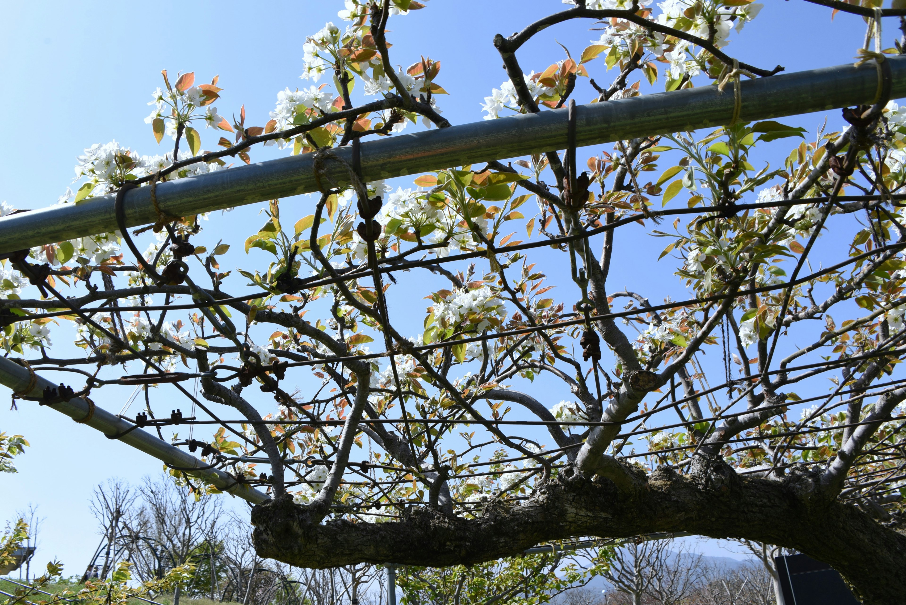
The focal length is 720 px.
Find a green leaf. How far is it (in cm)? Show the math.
Location: (776, 130)
Edges: (752, 128), (805, 131)
Apparent size = √((805 - 752)² + (131 - 128)²) = 53 px
Physical size ≈ 6.1 cm
Distance = focal length · physical size / apparent size = 720 · 6.1 / 53 = 82.9 cm
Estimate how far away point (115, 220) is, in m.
0.773
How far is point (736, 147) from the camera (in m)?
0.869
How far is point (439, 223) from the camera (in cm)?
95.7
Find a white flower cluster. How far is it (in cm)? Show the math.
Location: (130, 162)
Edges: (75, 168), (218, 164)
Apparent size = √((218 - 75)² + (168 - 164)²) = 143 px
Physical size ≈ 20.2 cm
Distance = focal length · physical size / apparent size = 720 · 20.2 / 143 = 101.7 cm
